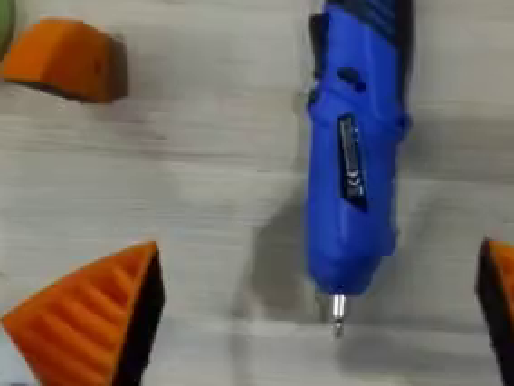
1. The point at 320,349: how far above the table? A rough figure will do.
The point at 320,349 is 0 cm above the table.
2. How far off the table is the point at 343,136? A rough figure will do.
Relative to the table, the height of the point at 343,136 is 4 cm.
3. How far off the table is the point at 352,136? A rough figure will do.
Relative to the table, the height of the point at 352,136 is 4 cm.
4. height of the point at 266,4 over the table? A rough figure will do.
The point at 266,4 is 0 cm above the table.
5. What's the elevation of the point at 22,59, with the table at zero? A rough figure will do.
Measured up from the table, the point at 22,59 is at 8 cm.
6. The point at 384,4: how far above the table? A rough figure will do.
The point at 384,4 is 4 cm above the table.
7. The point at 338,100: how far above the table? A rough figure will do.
The point at 338,100 is 4 cm above the table.
